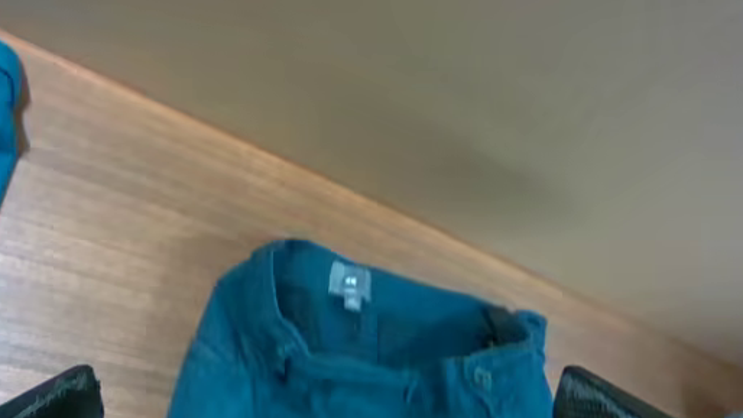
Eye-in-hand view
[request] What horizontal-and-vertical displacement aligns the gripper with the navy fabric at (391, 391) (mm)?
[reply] 44 millimeters to the right; 191 millimeters down
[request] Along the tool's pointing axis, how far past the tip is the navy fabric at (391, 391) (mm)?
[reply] 186 millimeters
